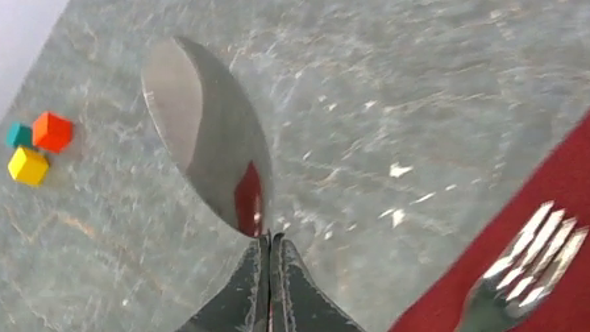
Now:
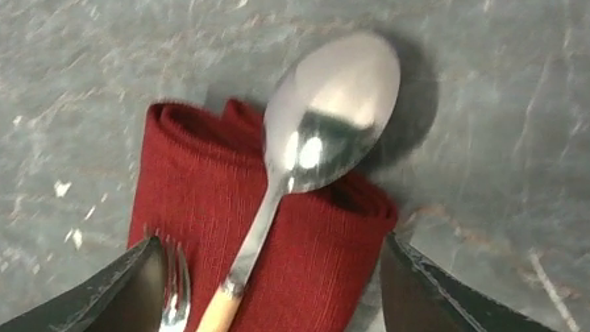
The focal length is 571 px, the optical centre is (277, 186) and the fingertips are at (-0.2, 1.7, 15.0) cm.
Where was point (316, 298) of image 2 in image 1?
out of view
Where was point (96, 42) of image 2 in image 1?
[500, 58]
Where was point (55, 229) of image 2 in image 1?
[372, 204]
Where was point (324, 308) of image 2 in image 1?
out of view
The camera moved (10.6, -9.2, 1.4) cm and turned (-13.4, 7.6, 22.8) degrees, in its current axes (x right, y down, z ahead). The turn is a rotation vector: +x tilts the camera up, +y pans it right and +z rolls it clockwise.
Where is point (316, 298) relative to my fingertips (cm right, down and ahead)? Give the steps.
Match in image 1: out of view, so can't triangulate
Depth ≈ 17.3 cm
Right of the camera = (x - centre x) · depth / focal length = (316 - 277) · 17.3 / 571 = 1.2 cm
Down from the camera = (y - centre y) · depth / focal length = (298 - 186) · 17.3 / 571 = 3.4 cm
From the fingertips = (right, down, depth) - fingertips = (1.2, 3.4, 17.3) - (-0.2, 1.7, 15.0) = (1.4, 1.7, 2.3) cm
If I closed now, would that point be between the fingertips? no
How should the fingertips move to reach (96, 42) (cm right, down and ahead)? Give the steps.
Match in image 1: (500, 58)
Lens distortion: small
Without the rotation = (500, 58) rotated by (13.4, -7.6, -22.8) degrees = (338, -151)
Parallax in x = 338 - 96 = 242 px
Pixels from centre = 338 - 277 = 61 px
Depth = (focal length · move right - pixels from centre · move ahead) / parallax = (571 · 10.6 - 61 · 1.4) / 242 = (6052.6 - 85.4) / 242 = 5967.2 / 242 = 24.7 cm
Right of the camera = (x - centre x) · depth / focal length = (96 - 277) · 24.7 / 571 = -7.8 cm
Down from the camera = (y - centre y) · depth / focal length = (42 - 186) · 24.7 / 571 = -6.2 cm
From the fingertips = (right, down, depth) - fingertips = (-7.8, -6.2, 24.7) - (-0.2, 1.7, 15.0) = (-7.6, -7.9, 9.7) cm
If I closed now, would that point be between the fingertips? no
